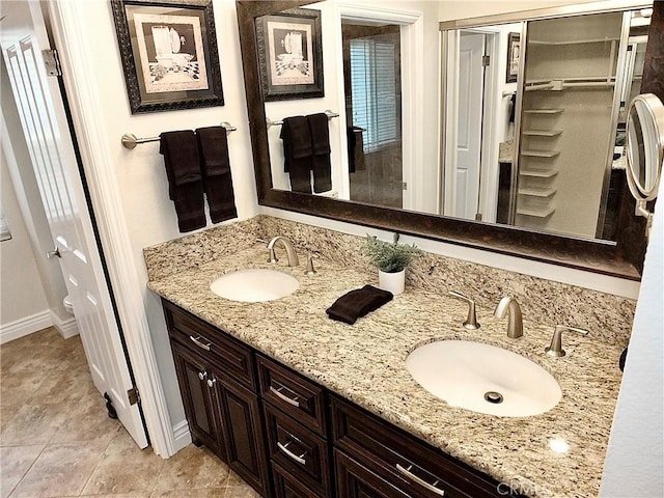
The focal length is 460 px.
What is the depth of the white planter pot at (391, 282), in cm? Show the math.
Edge pixels: (378, 282), (405, 282)
Real span ≈ 9.6 cm
Apparent span = 405 - 378 = 27 px
Distance = focal length * real span / apparent span = 460 * 9.6 / 27 = 163.6 cm
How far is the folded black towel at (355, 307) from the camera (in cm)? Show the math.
Edge pixels: (332, 319), (382, 289)
Real span ≈ 19.5 cm
Apparent span = sqrt((382 - 332)^2 + (319 - 289)^2) = 58 px
Distance = focal length * real span / apparent span = 460 * 19.5 / 58 = 154.7 cm
